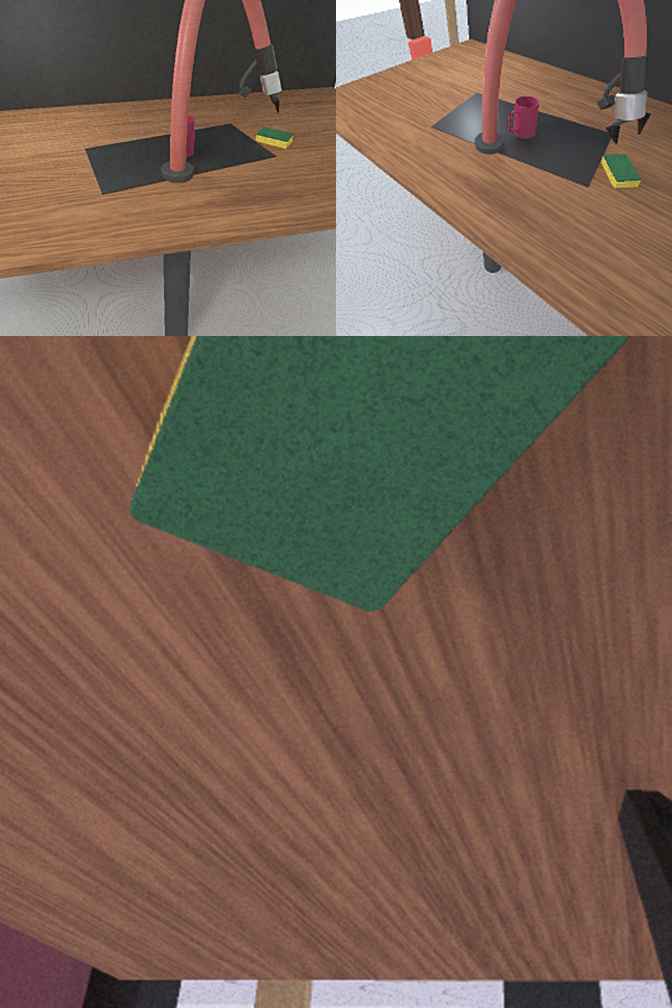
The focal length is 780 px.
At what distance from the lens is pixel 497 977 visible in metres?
0.602

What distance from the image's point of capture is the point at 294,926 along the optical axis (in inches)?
21.13

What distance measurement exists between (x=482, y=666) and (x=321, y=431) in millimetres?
133

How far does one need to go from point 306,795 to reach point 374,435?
0.235m

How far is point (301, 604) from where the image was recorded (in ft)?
0.817

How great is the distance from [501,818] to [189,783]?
0.483 ft

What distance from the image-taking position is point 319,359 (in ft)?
0.470

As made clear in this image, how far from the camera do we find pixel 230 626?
10.31 inches

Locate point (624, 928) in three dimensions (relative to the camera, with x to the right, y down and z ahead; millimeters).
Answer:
(179, 159, 484)

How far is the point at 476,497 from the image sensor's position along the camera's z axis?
0.549 ft

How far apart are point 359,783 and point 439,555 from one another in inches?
5.92

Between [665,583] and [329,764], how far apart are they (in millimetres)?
162

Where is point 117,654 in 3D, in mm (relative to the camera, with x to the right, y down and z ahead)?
(-79, -6, 281)

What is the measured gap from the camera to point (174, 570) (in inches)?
9.48

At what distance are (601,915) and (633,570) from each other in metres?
0.308

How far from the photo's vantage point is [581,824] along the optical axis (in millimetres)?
366

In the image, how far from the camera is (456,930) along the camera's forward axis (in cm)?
51.4

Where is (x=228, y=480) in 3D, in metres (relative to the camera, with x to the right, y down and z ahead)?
(-0.023, -0.042, 0.169)
